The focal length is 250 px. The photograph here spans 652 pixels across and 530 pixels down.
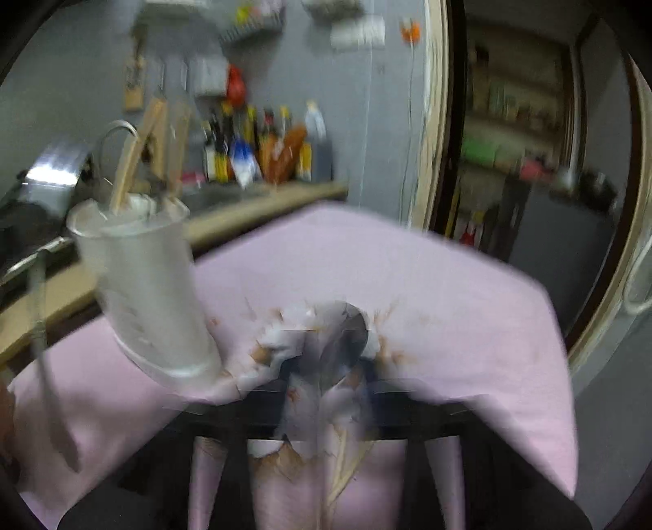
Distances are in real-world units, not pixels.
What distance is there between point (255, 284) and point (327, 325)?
0.103m

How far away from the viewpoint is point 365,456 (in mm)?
124

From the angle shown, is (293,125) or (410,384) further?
(293,125)

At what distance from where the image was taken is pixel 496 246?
1071 millimetres

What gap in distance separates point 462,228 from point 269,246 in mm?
1627

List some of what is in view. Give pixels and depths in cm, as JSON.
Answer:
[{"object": "metal spoon", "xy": [344, 334], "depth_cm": 21.2}, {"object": "pink flowered cloth", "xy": [448, 310], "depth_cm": 24.9}, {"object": "basket", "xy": [151, 294], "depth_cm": 11.5}, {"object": "wooden chopstick", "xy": [346, 478], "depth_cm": 11.1}]

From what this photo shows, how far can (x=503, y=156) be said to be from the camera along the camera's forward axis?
4.299 ft

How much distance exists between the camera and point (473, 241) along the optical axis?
1408 mm

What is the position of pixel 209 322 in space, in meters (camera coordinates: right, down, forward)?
(-0.110, 0.048, 0.221)

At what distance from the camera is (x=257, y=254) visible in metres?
0.339

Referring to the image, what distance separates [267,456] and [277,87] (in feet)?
3.170

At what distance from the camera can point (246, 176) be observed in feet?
2.278

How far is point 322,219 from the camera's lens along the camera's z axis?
1.461ft

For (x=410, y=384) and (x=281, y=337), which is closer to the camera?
(x=410, y=384)

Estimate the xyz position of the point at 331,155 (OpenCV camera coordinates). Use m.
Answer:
(0.025, -0.342, 0.675)

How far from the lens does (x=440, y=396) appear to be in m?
0.161

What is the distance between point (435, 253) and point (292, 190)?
1.456ft

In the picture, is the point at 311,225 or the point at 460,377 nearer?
the point at 460,377
